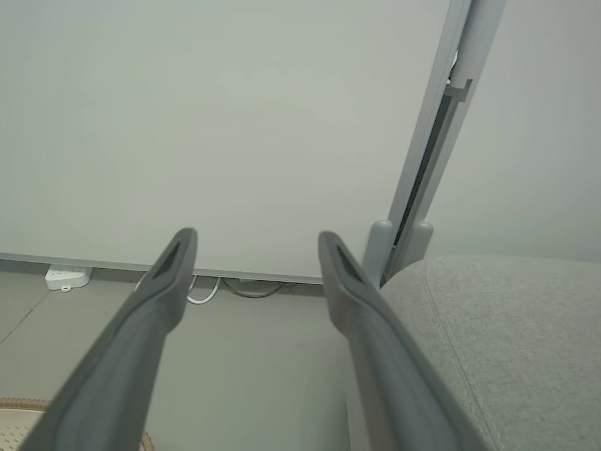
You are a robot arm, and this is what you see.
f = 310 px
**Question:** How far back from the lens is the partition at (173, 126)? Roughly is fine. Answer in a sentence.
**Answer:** The distance between the lens and the partition at (173, 126) is 0.49 metres.

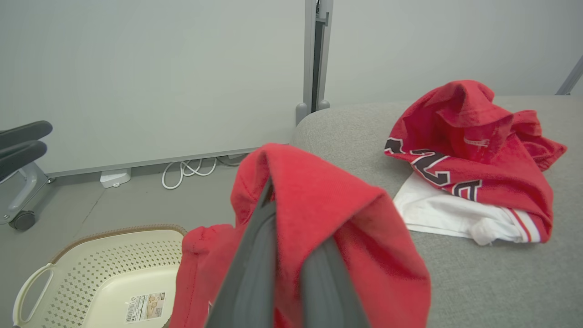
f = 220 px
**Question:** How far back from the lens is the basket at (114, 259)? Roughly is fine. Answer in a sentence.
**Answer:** The distance between the lens and the basket at (114, 259) is 0.51 metres.

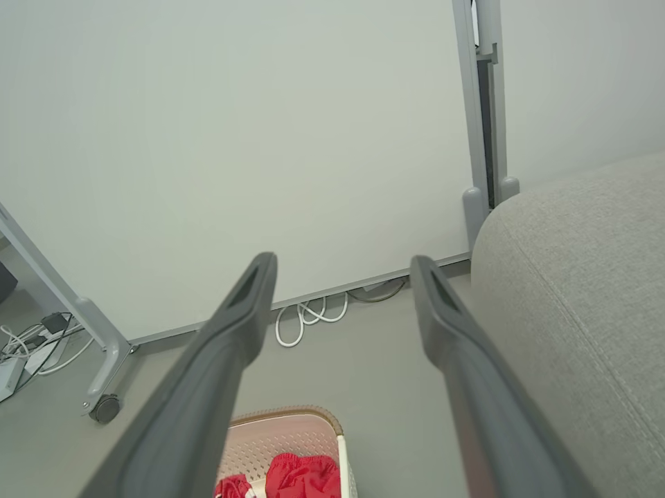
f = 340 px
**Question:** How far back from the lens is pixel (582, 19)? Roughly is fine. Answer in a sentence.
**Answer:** The distance between the lens and pixel (582, 19) is 0.53 metres.

